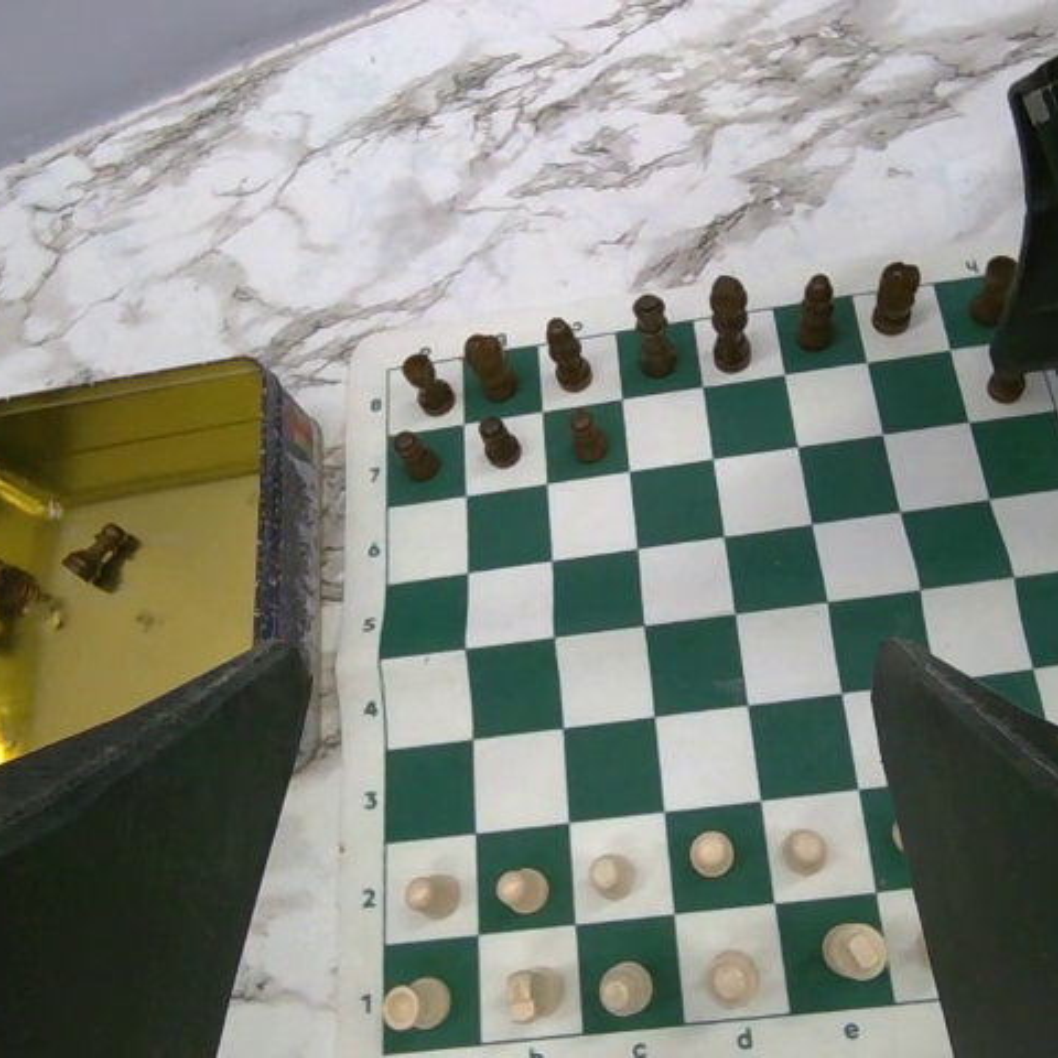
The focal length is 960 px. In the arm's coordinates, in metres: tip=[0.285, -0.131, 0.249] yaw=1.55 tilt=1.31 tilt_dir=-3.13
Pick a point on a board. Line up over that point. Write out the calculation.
Board: at (620, 616)
Spot straight below the gripper: (687, 852)
Error right in the image: about -0.024 m
Error up in the image: about 0.095 m
Image right, in the arm's axes = (cos(yaw), sin(yaw)) = (cos(1.55), sin(1.55)) = (0.021, 1.000)
Image up, in the arm's axes = (-sin(yaw), cos(yaw)) = (-1.000, 0.021)
Move = error right * image right + error up * image up = -0.024 * (0.021, 1.000) + 0.095 * (-1.000, 0.021) = (-0.096, -0.022) m
New position = tip + move = (0.285, -0.131) + (-0.096, -0.022) = (0.189, -0.153) m
Distance to move = sqrt((-0.096)^2 + (-0.022)^2) = 0.098 m
Already lined up (within 0.02 m)? 0.098 >= 0.02, so no
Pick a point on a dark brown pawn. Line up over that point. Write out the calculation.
Dark brown pawn: at (419, 457)
Spot straight below the gripper: (687, 852)
Error right in the image: about -0.112 m
Error up in the image: about 0.168 m
Image right, in the arm's axes = (cos(yaw), sin(yaw)) = (cos(1.55), sin(1.55)) = (0.021, 1.000)
Image up, in the arm's axes = (-sin(yaw), cos(yaw)) = (-1.000, 0.021)
Move = error right * image right + error up * image up = -0.112 * (0.021, 1.000) + 0.168 * (-1.000, 0.021) = (-0.170, -0.108) m
New position = tip + move = (0.285, -0.131) + (-0.170, -0.108) = (0.115, -0.239) m
Distance to move = sqrt((-0.170)^2 + (-0.108)^2) = 0.201 m
Already lined up (within 0.02 m)? 0.201 >= 0.02, so no
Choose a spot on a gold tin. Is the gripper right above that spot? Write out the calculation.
Gold tin: at (173, 452)
Spot straight below the gripper: (687, 852)
Error right in the image: about -0.236 m
Error up in the image: about 0.185 m
Image right, in the arm's axes = (cos(yaw), sin(yaw)) = (cos(1.55), sin(1.55)) = (0.021, 1.000)
Image up, in the arm's axes = (-sin(yaw), cos(yaw)) = (-1.000, 0.021)
Move = error right * image right + error up * image up = -0.236 * (0.021, 1.000) + 0.185 * (-1.000, 0.021) = (-0.190, -0.232) m
New position = tip + move = (0.285, -0.131) + (-0.190, -0.232) = (0.095, -0.363) m
Distance to move = sqrt((-0.190)^2 + (-0.232)^2) = 0.300 m
Lined up (within 0.02 m)? 0.300 >= 0.02, so no
